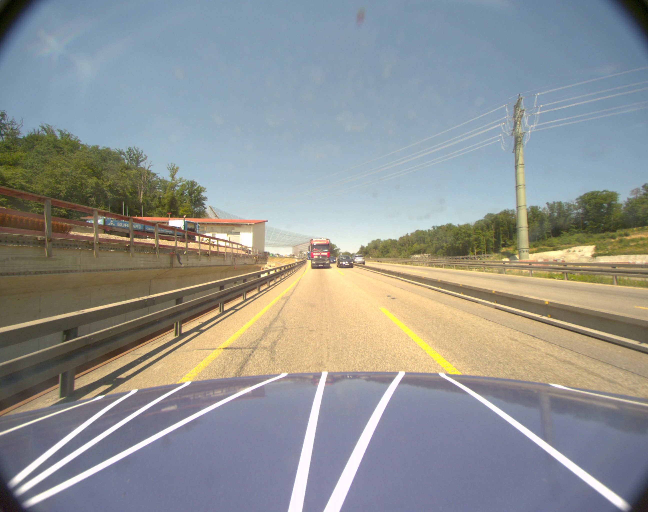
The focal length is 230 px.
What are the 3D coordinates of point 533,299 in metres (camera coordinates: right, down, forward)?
(7.17, 1.42, 7.83)

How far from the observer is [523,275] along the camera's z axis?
15.1 meters

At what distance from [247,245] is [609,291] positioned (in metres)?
33.4

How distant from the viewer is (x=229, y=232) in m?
33.4

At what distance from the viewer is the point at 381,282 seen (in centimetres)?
1370

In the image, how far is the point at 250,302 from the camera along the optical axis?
8776 mm

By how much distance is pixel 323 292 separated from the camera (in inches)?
417

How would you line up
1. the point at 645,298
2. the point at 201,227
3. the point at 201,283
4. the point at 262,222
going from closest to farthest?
1. the point at 645,298
2. the point at 201,283
3. the point at 201,227
4. the point at 262,222

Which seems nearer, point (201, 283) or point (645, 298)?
point (645, 298)

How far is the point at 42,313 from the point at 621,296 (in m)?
20.2

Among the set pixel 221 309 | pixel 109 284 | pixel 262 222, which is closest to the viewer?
pixel 221 309

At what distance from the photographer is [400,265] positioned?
1259 inches

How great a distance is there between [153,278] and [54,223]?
19.6 ft

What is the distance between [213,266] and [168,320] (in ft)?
53.4

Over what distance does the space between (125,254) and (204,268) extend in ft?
24.0

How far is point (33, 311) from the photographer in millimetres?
7715

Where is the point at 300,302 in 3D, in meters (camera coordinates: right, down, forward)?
(-0.93, 1.66, 8.50)

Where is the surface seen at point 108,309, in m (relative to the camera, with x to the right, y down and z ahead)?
(-9.97, 2.34, 10.47)

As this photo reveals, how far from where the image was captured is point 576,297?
8.01 meters

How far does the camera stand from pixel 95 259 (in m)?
8.49

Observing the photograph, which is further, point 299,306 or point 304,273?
point 304,273

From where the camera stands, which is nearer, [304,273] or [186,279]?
[186,279]

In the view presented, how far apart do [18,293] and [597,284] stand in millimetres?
22961
